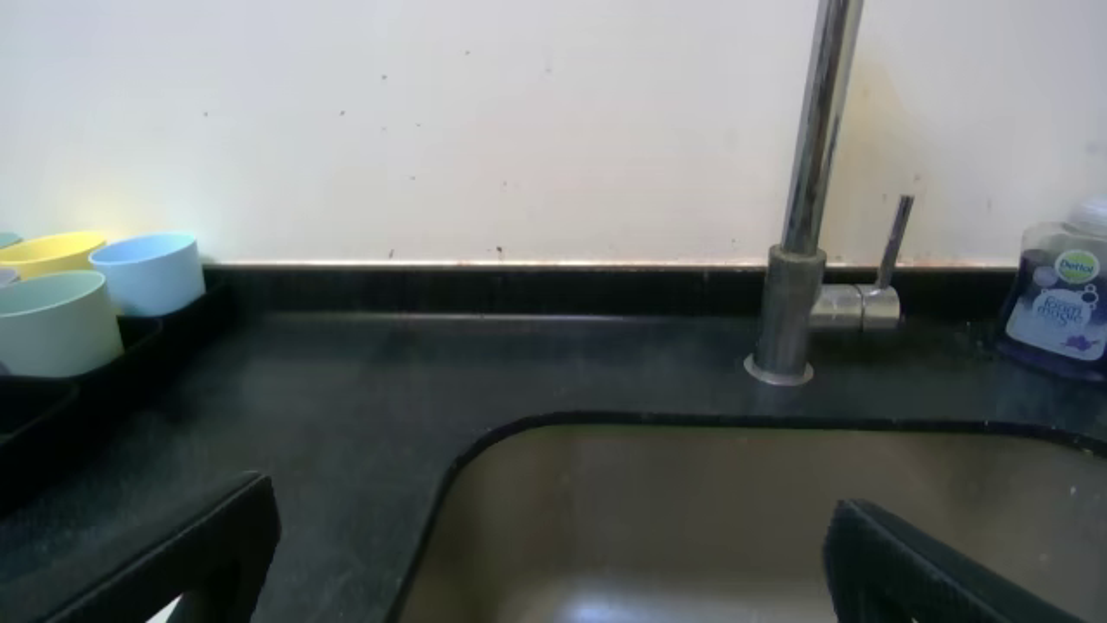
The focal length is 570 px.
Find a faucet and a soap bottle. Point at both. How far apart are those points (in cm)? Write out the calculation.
Faucet: at (805, 305), depth: about 38.3 cm
Soap bottle: at (1050, 336), depth: about 41.1 cm
Offset in the image plane: about 19.5 cm
Depth offset = 41.1 - 38.3 = 2.8 cm
Straight-line distance = sqrt(offset in the image plane^2 + depth offset^2) = sqrt(19.5^2 + 2.8^2) = 19.7 cm
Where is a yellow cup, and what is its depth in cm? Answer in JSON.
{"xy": [52, 253], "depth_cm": 49.2}
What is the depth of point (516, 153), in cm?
46.2
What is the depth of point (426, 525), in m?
0.298
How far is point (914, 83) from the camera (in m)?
0.425
